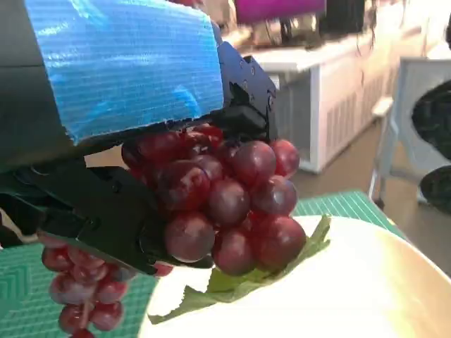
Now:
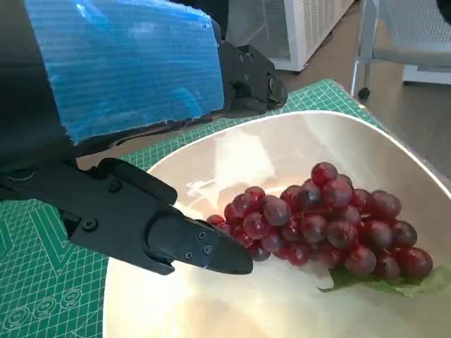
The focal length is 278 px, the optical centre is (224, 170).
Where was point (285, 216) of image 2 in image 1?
moved
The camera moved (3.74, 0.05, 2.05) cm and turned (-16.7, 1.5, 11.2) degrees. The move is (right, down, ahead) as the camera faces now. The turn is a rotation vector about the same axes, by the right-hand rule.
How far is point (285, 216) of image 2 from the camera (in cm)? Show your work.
Match in image 1: it moved, so can't triangulate
Depth by eye ≈ 20.3 cm
